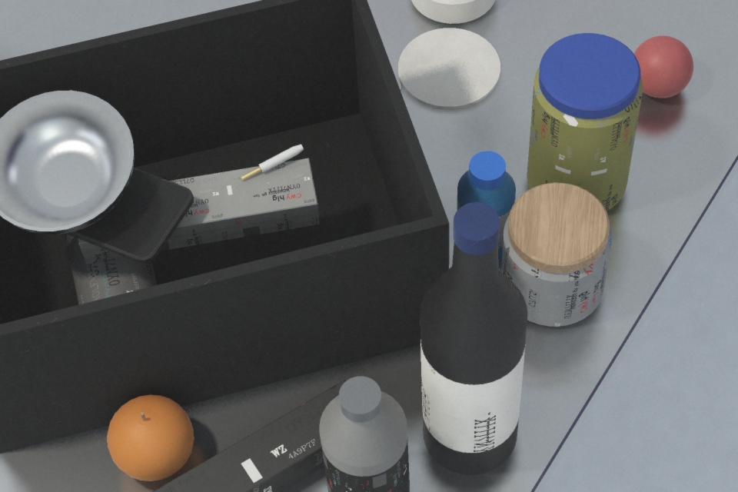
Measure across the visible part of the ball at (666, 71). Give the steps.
Physical span ≈ 5.5 cm
Endpoints: (659, 36), (672, 95)
Span in the image = √((672 − 659)² + (95 − 36)²) = 60 px
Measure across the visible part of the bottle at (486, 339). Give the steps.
Physical span ≈ 7.4 cm
Endpoints: (420, 334), (525, 342)
Span in the image = √((525 − 420)² + (342 − 334)²) = 105 px
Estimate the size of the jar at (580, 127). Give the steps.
Physical span ≈ 12.8 cm
Endpoints: (571, 184), (597, 33)
Span in the image = √((597 − 571)² + (184 − 33)²) = 153 px
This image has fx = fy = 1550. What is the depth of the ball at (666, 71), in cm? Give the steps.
Depth = focal length × physical span ÷ span in the image = 1550 × 5.5 ÷ 60 = 142.1 cm
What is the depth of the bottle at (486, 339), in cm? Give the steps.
Depth = focal length × physical span ÷ span in the image = 1550 × 7.4 ÷ 105 = 109.2 cm
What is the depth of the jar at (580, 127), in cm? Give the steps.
Depth = focal length × physical span ÷ span in the image = 1550 × 12.8 ÷ 153 = 129.7 cm
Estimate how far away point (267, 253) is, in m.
1.346
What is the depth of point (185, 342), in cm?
119.1
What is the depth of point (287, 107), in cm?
139.3
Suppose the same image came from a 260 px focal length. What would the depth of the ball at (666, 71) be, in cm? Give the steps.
Depth = focal length × physical span ÷ span in the image = 260 × 5.5 ÷ 60 = 23.8 cm
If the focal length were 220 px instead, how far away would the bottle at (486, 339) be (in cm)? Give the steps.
Depth = focal length × physical span ÷ span in the image = 220 × 7.4 ÷ 105 = 15.5 cm
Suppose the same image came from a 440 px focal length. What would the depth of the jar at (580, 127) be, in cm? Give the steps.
Depth = focal length × physical span ÷ span in the image = 440 × 12.8 ÷ 153 = 36.8 cm
